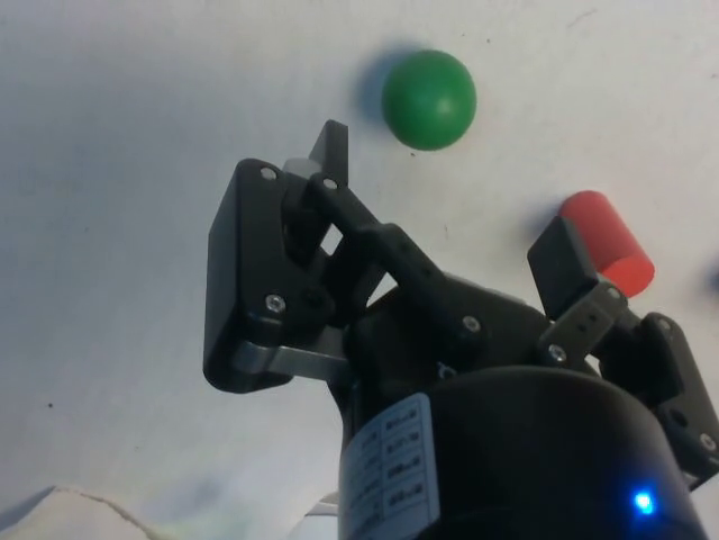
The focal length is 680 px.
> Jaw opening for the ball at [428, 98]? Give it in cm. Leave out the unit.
4.2
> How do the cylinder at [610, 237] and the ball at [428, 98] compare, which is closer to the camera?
ball
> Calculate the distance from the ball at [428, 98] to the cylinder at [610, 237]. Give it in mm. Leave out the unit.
126
